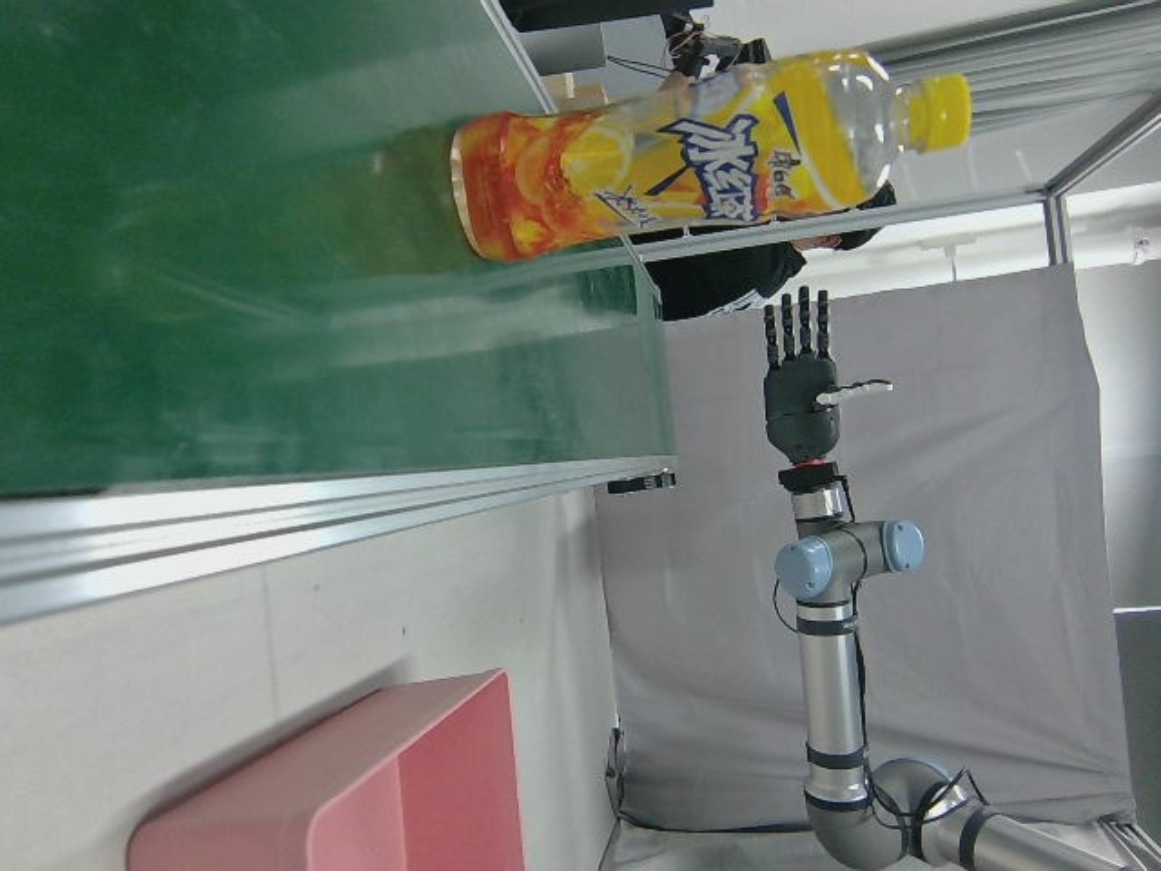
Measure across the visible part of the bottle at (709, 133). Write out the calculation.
Actual size ≈ 6.3 cm
Opposite edges: (702, 82), (724, 224)
Apparent size = √((724 − 702)² + (224 − 82)²) = 144 px
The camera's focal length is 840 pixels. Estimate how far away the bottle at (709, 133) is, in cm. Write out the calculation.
Distance from the camera = focal length × actual size / apparent size = 840 × 6.3 / 144 = 36.8 cm
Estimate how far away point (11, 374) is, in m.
0.14
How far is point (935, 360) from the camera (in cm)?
163.2
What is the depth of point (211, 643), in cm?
49.5
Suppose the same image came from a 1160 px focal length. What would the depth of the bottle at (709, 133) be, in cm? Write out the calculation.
Distance from the camera = focal length × actual size / apparent size = 1160 × 6.3 / 144 = 50.8 cm
